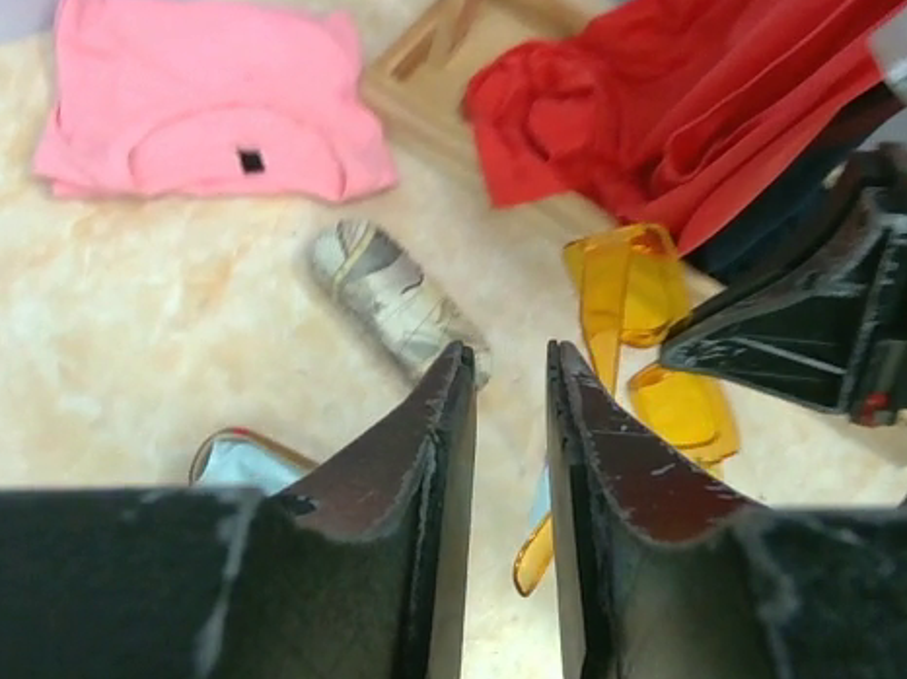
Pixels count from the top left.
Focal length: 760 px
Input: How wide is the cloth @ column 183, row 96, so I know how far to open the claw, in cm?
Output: About 21.6 centimeters
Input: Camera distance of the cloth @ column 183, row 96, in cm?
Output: About 57.4 centimeters
